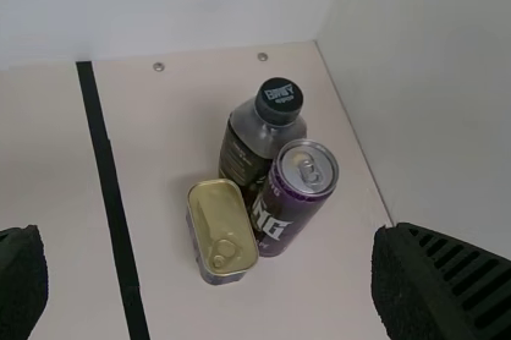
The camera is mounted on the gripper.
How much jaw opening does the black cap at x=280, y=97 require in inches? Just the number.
1.5
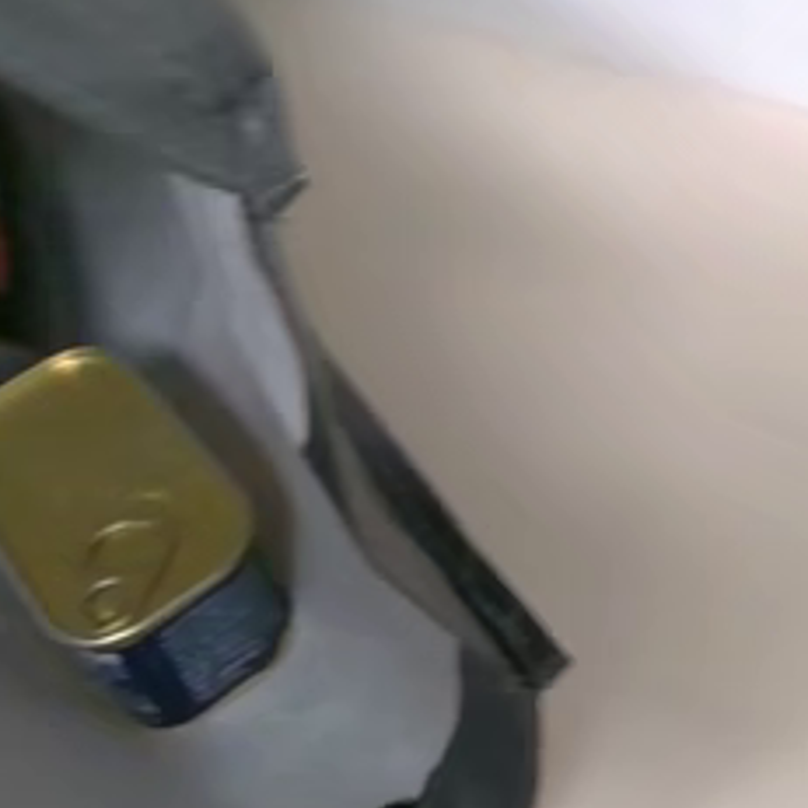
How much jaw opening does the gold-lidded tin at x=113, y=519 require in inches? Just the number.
2.3
